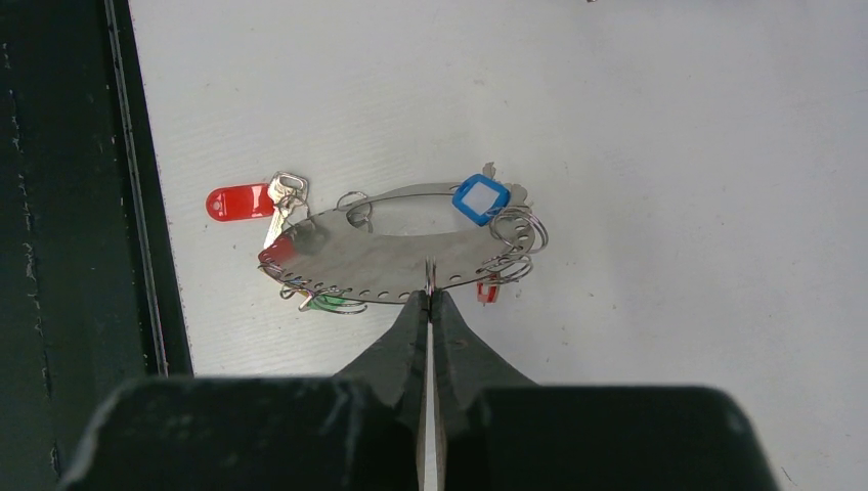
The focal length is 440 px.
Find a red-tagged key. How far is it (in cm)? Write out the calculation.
Pixel: (240, 202)
Edges: (206, 207), (271, 198)
Span in pixels = √((271 - 206)² + (207 - 198)²) = 66 px
True span ≈ 4.4 cm
Distance = focal length × true span / span in pixels = 440 × 4.4 / 66 = 29.3 cm
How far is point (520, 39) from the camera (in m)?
0.309
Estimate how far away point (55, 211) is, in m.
0.295
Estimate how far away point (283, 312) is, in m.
0.285
